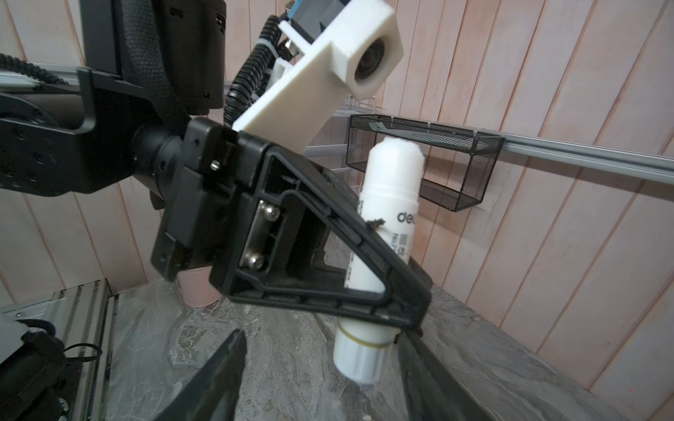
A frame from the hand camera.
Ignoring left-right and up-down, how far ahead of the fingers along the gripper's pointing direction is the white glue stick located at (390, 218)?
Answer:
Estimated 0.019 m.
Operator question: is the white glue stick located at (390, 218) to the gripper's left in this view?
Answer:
Nope.
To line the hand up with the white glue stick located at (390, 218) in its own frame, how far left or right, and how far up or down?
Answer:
Go 0.029 m to the right and 0.041 m up.
